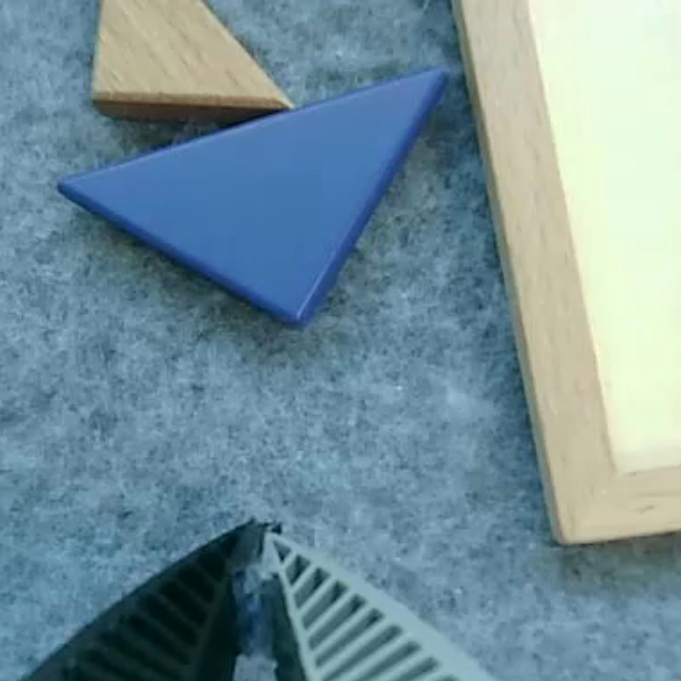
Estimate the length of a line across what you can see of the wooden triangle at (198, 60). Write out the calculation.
Real size ≈ 2.7 cm
Edges: (94, 58), (258, 62)
Size in the image = √((258 - 94)² + (62 - 58)²) = 164 px
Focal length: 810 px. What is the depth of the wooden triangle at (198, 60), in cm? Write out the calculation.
Depth = focal length × real size / size in the image = 810 × 2.7 / 164 = 13.3 cm
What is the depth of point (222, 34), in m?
0.132
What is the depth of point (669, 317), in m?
0.125
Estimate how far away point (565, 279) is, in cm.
12.4
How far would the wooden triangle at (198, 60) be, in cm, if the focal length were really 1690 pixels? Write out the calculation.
Depth = focal length × real size / size in the image = 1690 × 2.7 / 164 = 27.8 cm
